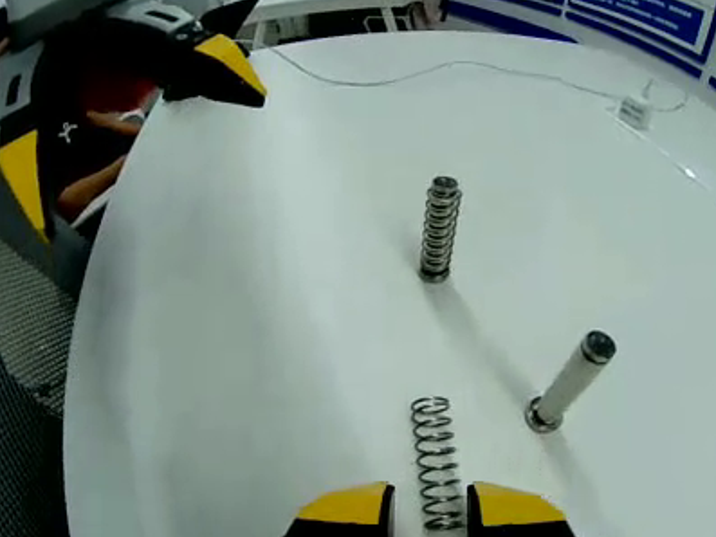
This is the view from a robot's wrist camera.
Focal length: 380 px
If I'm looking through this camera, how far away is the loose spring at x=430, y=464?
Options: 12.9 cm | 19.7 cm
12.9 cm
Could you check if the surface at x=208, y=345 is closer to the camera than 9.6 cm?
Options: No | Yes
No
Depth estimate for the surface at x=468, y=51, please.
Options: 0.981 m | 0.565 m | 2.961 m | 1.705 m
0.565 m
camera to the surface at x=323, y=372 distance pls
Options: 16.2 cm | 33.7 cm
16.2 cm
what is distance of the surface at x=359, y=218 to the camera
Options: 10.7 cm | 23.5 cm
23.5 cm
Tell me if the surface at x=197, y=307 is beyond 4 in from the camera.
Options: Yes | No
Yes
